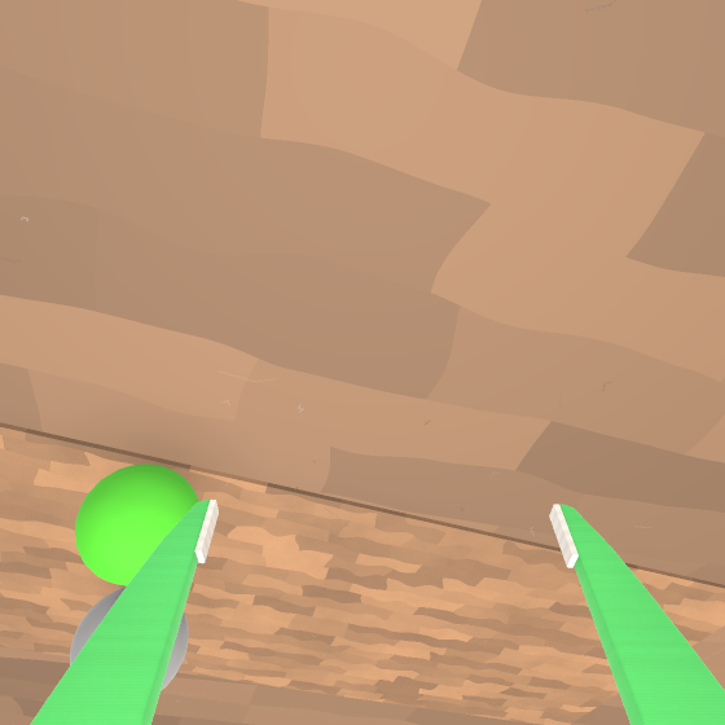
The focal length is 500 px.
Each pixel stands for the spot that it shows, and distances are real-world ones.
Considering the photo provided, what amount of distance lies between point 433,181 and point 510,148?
0.028 m

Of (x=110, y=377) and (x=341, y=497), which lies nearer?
(x=110, y=377)

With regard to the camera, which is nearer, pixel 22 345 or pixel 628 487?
pixel 22 345

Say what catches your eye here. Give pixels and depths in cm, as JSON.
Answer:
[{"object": "ball", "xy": [130, 518], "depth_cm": 22.3}]

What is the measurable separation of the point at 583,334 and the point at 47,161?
0.220 metres

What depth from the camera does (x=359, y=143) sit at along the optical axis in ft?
0.570

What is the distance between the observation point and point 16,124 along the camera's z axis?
17.0 centimetres

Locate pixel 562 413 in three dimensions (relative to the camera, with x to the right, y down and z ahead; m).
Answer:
(0.098, 0.025, 0.247)

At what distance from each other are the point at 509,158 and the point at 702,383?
148mm

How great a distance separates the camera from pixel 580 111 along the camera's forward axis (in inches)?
6.60

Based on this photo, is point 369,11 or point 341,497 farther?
point 341,497

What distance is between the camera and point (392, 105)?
6.56 inches

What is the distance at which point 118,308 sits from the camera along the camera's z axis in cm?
21.3

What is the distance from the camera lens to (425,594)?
1.121 feet

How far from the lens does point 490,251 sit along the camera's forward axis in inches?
7.77

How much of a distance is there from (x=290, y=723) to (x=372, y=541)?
1.005ft

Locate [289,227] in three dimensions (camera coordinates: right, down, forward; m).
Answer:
(-0.028, -0.051, 0.191)

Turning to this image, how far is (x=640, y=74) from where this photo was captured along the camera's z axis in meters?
0.161
